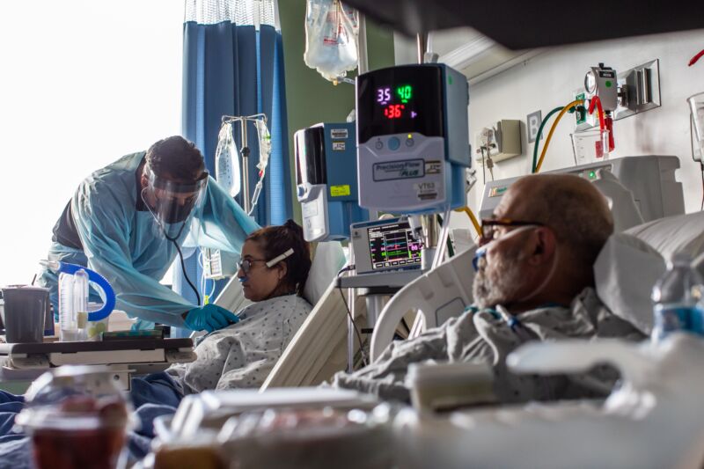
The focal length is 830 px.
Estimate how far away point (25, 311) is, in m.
2.811
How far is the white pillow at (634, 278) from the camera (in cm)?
159.0
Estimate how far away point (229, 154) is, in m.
4.324
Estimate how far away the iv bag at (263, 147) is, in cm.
454.3
